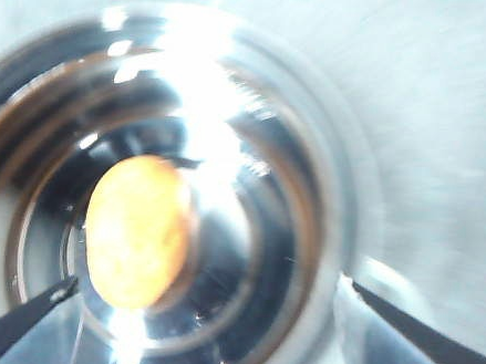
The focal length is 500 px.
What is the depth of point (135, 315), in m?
0.328
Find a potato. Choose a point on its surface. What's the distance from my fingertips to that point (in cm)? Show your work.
Where the fingertips would meet: pixel (208, 288), depth ≈ 13.4 cm
Potato: pixel (140, 230), depth ≈ 26.6 cm
Forward = object depth − fingertip depth = 26.6 − 13.4 = 13.2 cm
Right of the fingertips ≈ -3.7 cm
Down from the fingertips ≈ -0.5 cm
Total distance = √(forward² + right² + down²) = √(13.2² + (-3.7)² + (-0.5)²) = 13.7 cm
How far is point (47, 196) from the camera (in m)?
0.333
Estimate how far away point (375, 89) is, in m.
0.396
